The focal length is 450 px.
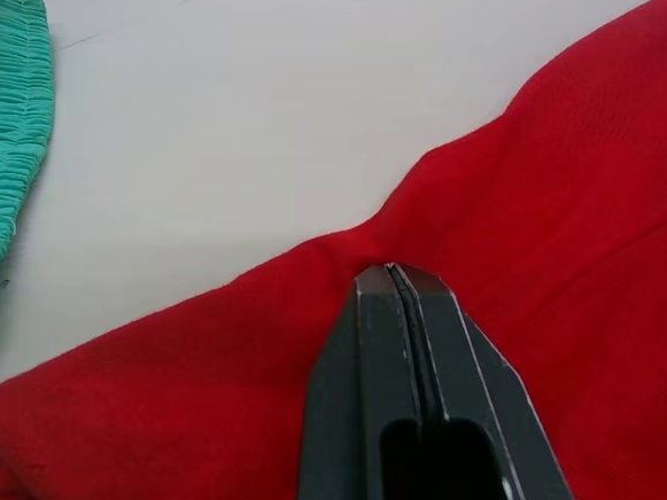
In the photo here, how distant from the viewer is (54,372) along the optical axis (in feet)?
0.271

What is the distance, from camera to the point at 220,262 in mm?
98

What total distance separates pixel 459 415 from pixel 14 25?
8.38 inches

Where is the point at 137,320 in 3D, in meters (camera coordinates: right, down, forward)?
(-0.039, 0.014, 0.090)

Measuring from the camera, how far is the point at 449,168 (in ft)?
0.345

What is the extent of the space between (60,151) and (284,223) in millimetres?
87

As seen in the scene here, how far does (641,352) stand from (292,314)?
0.225 feet

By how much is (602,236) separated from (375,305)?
2.41 inches

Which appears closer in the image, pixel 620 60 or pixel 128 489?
pixel 128 489

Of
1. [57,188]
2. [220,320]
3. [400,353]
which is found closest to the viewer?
[400,353]

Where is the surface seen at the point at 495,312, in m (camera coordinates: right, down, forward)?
(0.033, 0.013, 0.092)

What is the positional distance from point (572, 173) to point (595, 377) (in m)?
0.049

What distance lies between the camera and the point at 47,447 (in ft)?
0.243

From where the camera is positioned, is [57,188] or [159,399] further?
[57,188]

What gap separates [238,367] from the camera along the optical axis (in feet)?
0.281

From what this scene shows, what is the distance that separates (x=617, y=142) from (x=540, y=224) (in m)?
0.033

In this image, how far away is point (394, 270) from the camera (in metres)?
0.083

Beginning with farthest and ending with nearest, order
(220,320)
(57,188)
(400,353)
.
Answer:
(57,188) > (220,320) > (400,353)

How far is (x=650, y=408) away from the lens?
8.0 centimetres

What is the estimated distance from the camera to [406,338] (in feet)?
0.214

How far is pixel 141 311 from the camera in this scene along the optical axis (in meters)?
0.093

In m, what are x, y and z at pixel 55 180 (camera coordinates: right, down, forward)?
(-0.082, -0.021, 0.133)
